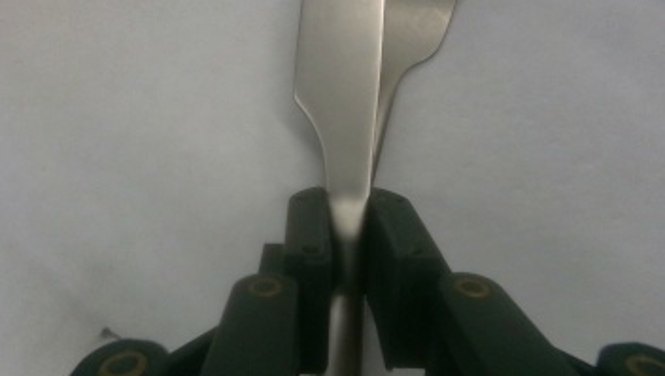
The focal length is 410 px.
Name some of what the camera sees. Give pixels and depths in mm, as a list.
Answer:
- fork [424, 2]: 94 mm
- steel knife [339, 59]: 88 mm

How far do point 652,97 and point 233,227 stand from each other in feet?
0.396

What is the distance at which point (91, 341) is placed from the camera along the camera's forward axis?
0.115 m

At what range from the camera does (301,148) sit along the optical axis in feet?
0.383

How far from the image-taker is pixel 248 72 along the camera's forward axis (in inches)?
4.64

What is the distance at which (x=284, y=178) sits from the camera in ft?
0.383

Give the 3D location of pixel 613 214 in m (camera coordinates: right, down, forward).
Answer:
(0.076, 0.007, 0.115)

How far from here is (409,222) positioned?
0.267ft

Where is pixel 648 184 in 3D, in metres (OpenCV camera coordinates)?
(0.085, -0.001, 0.115)

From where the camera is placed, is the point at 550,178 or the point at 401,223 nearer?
the point at 401,223

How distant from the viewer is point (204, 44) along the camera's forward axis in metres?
0.118

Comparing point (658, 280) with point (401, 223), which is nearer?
point (401, 223)

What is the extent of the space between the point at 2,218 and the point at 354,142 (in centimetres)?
10.8

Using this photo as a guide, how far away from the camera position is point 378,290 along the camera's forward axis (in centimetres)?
8.0

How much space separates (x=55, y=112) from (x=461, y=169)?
0.392 ft

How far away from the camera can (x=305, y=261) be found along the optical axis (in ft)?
0.230

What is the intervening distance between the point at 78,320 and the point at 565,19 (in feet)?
0.535
